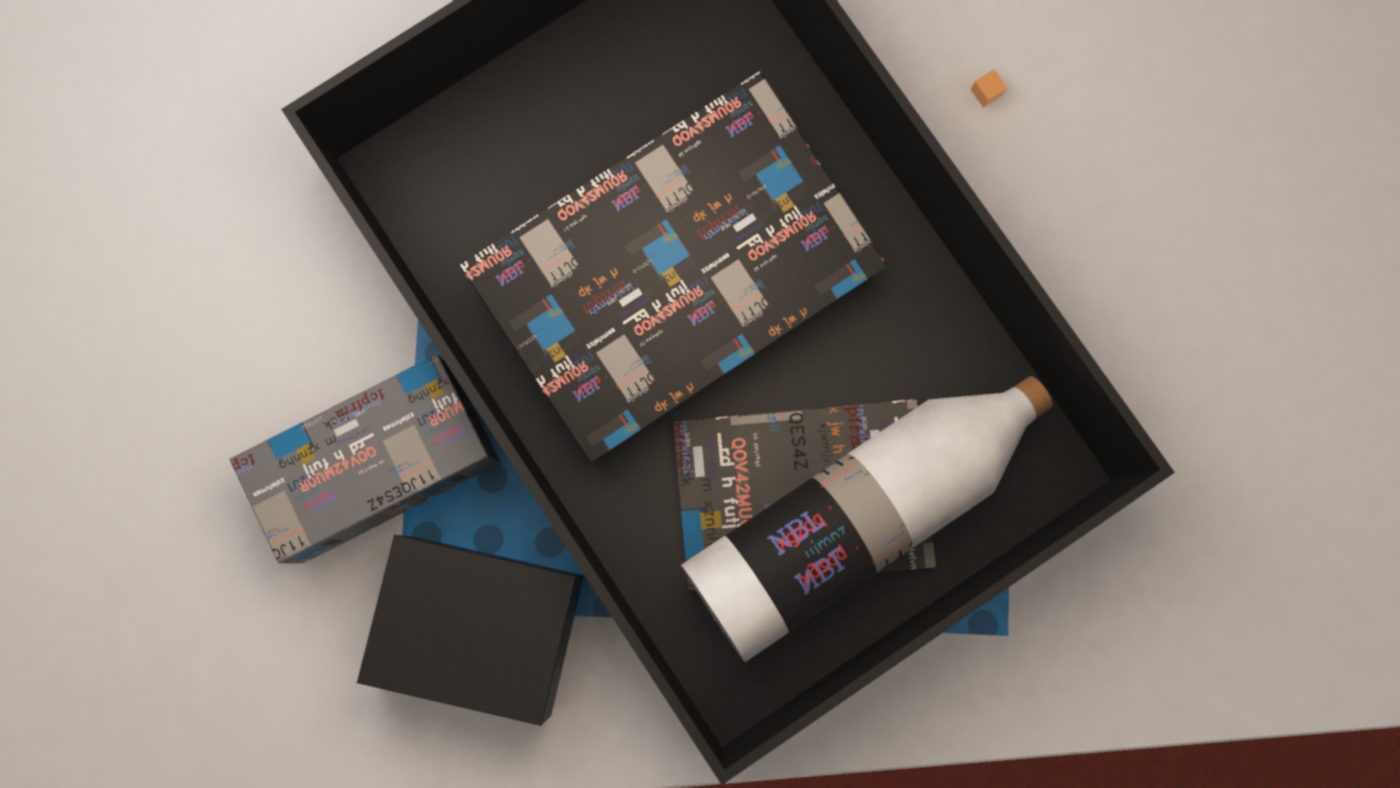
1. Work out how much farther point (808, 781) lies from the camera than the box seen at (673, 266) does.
74.4 cm.
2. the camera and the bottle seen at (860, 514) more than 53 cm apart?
Yep.
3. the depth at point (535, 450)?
108.2 cm.
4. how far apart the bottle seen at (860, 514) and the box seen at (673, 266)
24.3 cm.
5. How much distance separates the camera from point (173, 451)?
108.5 cm.
